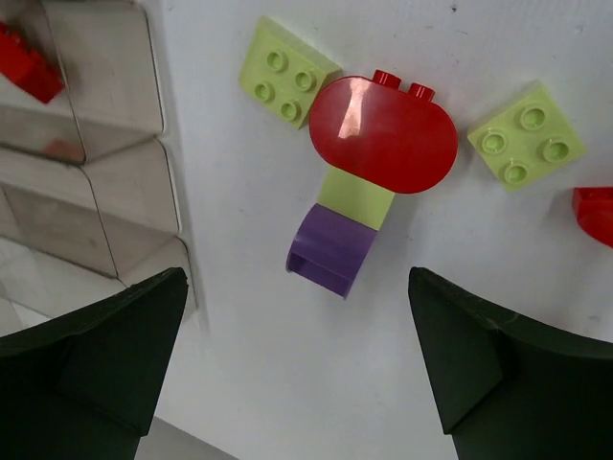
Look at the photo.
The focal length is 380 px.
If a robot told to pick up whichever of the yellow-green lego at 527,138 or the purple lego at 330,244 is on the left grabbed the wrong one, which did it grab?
The yellow-green lego.
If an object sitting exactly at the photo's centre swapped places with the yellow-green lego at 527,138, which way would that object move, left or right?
Right.
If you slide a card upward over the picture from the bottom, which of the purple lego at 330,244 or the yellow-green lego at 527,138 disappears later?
The yellow-green lego.
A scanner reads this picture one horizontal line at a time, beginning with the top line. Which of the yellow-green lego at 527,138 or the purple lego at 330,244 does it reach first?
The yellow-green lego.
